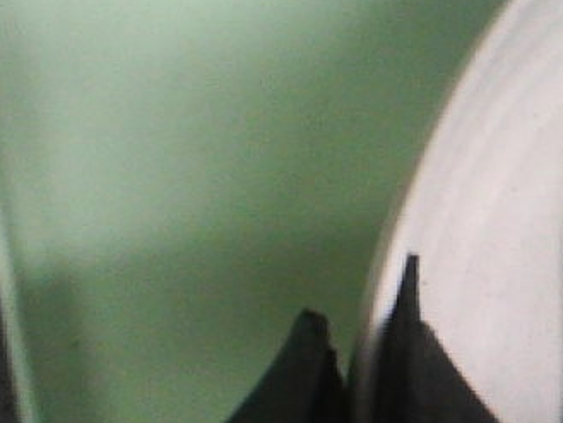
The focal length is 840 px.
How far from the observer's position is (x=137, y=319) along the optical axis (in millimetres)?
195

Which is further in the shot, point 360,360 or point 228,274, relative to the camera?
point 228,274

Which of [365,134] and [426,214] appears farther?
[365,134]

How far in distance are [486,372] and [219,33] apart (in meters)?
0.113

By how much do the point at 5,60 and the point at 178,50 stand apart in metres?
0.041

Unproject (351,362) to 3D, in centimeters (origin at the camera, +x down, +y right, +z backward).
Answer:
(2.1, 1.0, -11.8)

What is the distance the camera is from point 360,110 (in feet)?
0.762

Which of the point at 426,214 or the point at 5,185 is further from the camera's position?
the point at 5,185

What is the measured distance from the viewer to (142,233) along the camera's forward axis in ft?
0.655

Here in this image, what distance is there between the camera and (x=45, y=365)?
0.184 meters

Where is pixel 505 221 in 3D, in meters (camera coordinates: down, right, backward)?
(0.002, 0.043, -0.160)

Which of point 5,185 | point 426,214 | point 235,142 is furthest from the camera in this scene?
point 235,142

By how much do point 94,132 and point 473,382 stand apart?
104 millimetres

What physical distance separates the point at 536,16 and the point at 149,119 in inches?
3.91

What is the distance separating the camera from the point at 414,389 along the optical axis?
9.5 cm

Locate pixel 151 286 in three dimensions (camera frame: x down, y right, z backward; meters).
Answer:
(0.017, -0.030, -0.198)

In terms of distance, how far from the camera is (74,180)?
19.5 centimetres

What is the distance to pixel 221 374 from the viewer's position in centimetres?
20.0

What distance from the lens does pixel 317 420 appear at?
98mm

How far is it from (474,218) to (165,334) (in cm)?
8.0

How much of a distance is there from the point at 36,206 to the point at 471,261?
9.6 centimetres

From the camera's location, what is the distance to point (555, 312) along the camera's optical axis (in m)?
0.166

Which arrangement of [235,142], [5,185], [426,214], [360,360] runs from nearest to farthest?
[360,360]
[426,214]
[5,185]
[235,142]
